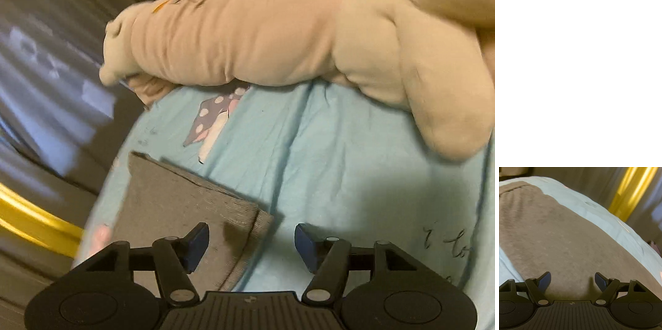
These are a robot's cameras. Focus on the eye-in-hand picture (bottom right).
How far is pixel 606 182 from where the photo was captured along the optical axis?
0.90m

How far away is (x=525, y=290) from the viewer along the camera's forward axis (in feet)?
0.25

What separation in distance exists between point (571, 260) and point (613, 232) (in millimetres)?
204

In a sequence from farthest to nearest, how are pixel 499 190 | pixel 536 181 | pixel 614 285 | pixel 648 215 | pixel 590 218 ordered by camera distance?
pixel 648 215 > pixel 536 181 > pixel 590 218 > pixel 499 190 > pixel 614 285

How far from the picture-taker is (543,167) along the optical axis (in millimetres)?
923

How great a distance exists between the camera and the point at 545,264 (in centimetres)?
16.6

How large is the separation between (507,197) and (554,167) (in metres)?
1.17

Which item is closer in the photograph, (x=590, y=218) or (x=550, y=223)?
(x=550, y=223)

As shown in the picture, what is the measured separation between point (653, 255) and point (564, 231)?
47.3 cm

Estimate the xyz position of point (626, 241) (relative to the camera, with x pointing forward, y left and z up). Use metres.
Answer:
(0.341, -0.174, 0.029)

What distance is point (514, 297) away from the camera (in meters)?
0.06

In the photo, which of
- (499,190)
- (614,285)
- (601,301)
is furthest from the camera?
(499,190)

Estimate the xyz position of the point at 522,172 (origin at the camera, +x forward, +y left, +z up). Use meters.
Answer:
(0.865, 0.768, 1.056)

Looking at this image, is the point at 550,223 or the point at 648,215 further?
the point at 648,215

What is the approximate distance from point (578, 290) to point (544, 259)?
84mm

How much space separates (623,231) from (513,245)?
37.0 centimetres

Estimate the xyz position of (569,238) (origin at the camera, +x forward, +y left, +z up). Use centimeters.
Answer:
(23.3, 2.6, 2.3)

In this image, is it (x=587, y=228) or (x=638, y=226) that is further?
(x=638, y=226)

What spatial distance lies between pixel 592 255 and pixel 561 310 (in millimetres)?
181

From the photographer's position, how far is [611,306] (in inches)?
2.21

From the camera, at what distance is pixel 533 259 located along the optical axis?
0.527 ft

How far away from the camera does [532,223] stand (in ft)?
0.70

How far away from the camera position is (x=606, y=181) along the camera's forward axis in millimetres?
898
